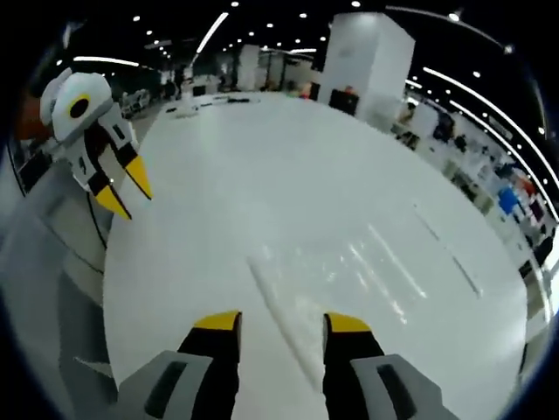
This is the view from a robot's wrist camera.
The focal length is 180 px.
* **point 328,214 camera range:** 0.29 meters
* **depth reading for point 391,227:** 0.29 meters
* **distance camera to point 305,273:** 0.21 meters
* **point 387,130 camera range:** 2.18 meters
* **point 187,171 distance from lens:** 0.33 meters
